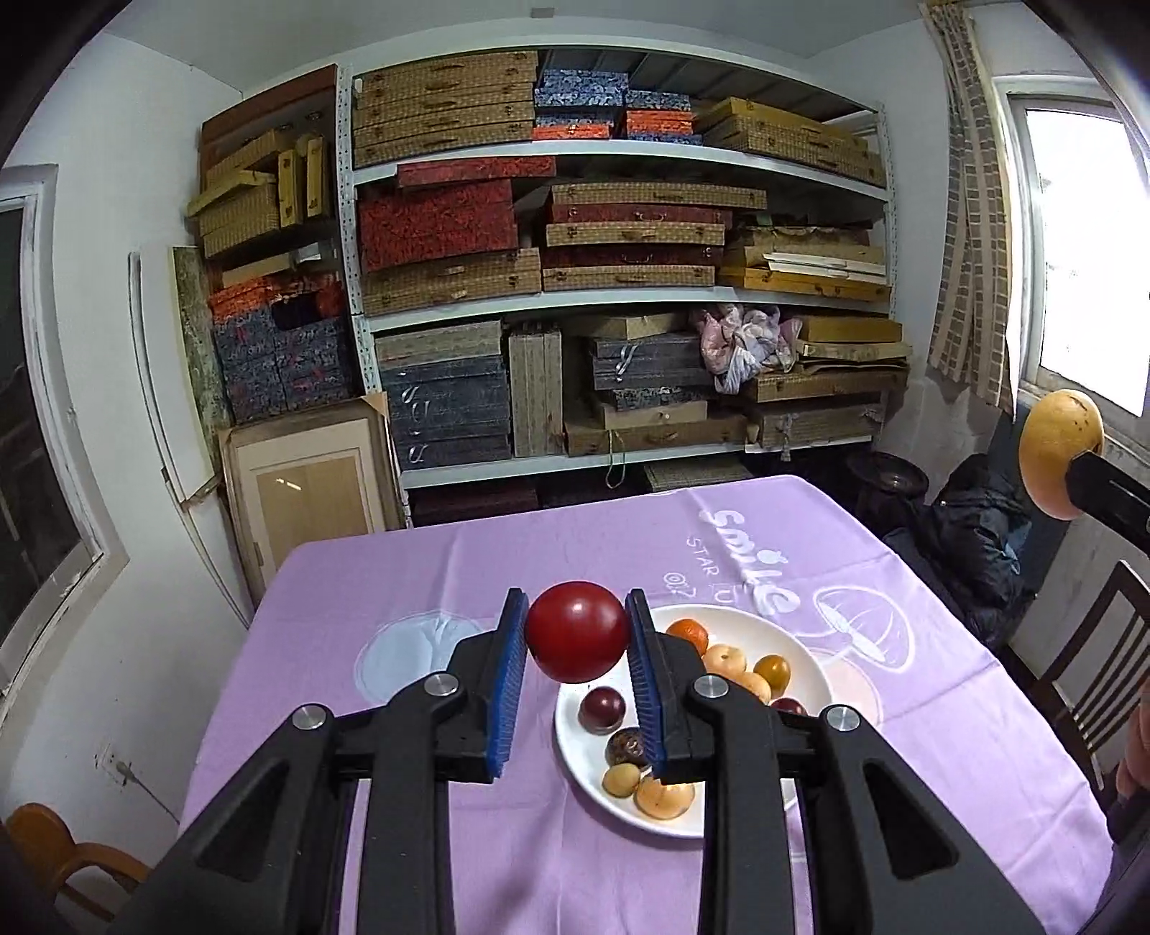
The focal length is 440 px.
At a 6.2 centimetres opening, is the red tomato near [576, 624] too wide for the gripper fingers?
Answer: Nope
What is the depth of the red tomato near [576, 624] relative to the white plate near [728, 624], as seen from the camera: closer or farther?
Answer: Closer
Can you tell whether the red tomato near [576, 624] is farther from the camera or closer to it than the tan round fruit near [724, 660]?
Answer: Closer
